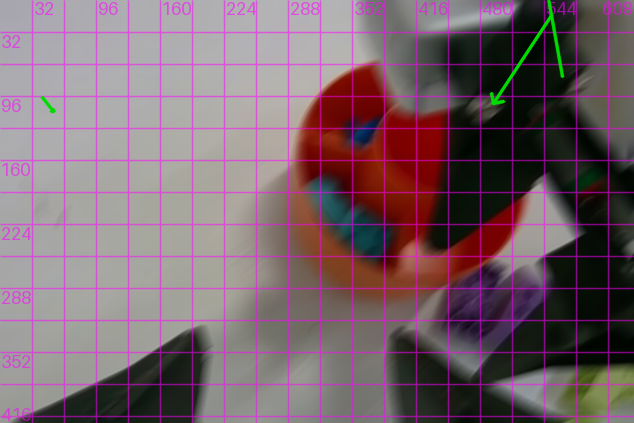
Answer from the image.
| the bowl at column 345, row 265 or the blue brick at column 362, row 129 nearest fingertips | The bowl. |
